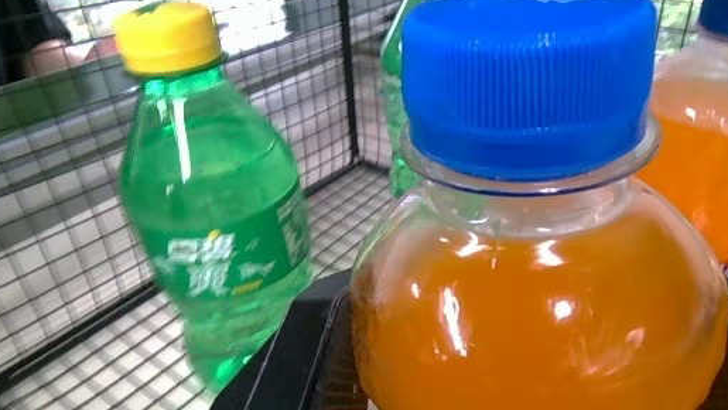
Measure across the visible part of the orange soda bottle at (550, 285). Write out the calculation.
True span ≈ 5.1 cm
Edge pixels: (351, 285), (725, 285)
Span in pixels = 725 - 351 = 374 px
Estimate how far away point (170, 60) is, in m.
0.172
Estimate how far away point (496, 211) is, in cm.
6.6
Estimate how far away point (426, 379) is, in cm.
6.9
